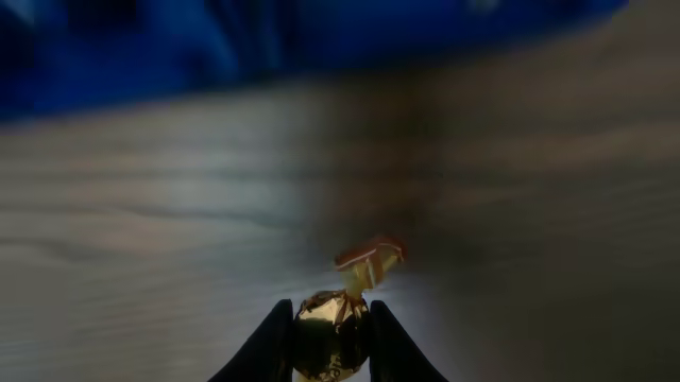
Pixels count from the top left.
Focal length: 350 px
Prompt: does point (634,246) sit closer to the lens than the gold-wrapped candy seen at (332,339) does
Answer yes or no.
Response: No.

